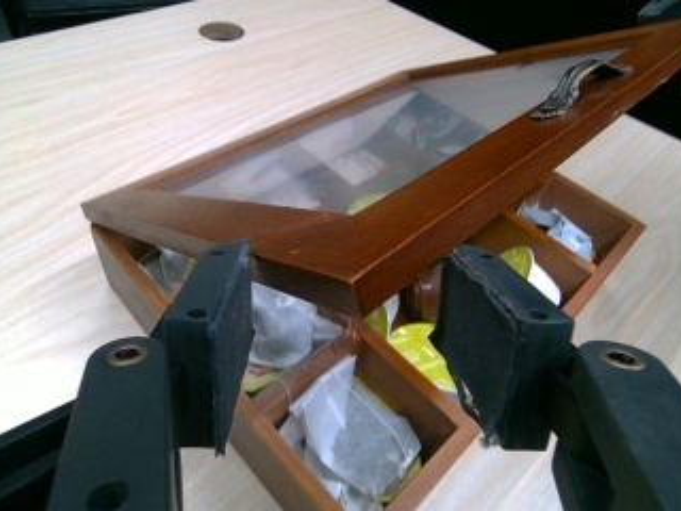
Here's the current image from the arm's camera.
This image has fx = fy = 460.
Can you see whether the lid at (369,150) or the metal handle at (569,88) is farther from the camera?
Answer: The lid
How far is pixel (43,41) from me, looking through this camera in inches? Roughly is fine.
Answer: Around 17 inches
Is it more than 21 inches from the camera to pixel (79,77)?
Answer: No
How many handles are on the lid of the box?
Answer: One
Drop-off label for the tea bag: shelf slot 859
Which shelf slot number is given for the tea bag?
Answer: Slot 859
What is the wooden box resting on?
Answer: A light wood-grain table
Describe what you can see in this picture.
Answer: Two black gripper fingers are in front of a partly open wooden box with a clear-windowed lid, holding tea bags and yellow-topped items in its compartments, on a light wood-grain table.
